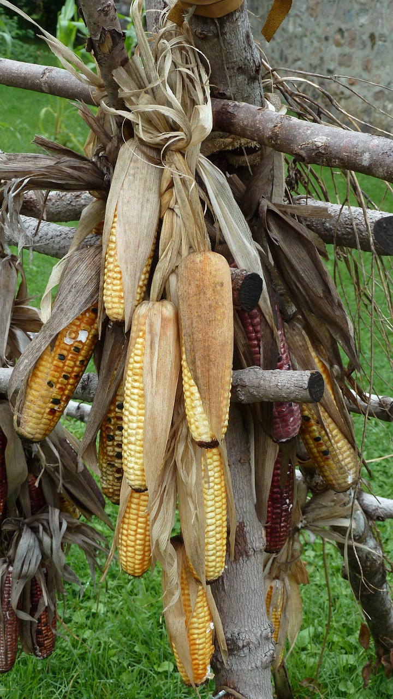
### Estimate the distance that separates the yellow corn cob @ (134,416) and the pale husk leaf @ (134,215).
193 mm

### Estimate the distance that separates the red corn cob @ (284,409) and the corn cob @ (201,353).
142 mm

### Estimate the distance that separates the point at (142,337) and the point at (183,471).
136 mm

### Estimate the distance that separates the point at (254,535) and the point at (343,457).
130 mm

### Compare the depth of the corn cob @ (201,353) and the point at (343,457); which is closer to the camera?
the corn cob @ (201,353)

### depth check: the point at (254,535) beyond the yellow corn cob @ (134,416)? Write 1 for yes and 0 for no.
1

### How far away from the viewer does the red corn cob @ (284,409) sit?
999 mm

